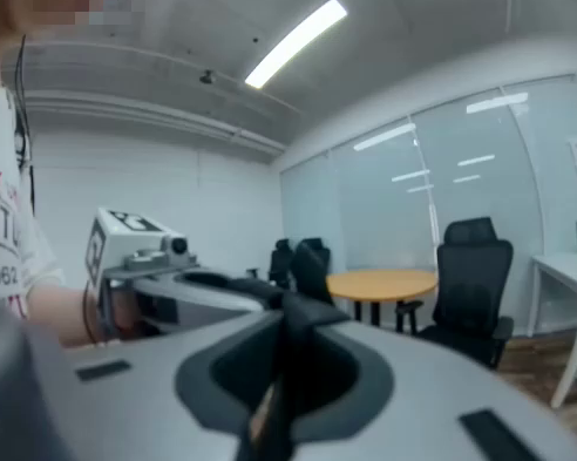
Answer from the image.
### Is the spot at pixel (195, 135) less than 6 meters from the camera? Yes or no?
yes

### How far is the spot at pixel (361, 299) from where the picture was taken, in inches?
39.4 inches

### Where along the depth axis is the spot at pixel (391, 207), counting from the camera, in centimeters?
171.8 centimeters

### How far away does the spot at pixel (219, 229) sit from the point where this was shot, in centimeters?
241.9 centimeters

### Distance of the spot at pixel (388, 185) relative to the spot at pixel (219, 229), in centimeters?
222.0 centimeters

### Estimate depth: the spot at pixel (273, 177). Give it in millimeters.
3077 millimeters

